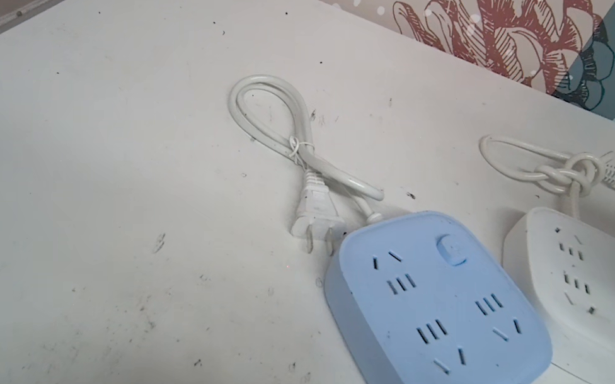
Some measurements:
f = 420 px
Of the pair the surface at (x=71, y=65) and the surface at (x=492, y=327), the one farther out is the surface at (x=71, y=65).
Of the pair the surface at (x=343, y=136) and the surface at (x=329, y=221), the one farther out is the surface at (x=343, y=136).
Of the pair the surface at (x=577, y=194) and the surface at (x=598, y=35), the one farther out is the surface at (x=598, y=35).
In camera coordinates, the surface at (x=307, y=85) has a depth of 14.6 in.
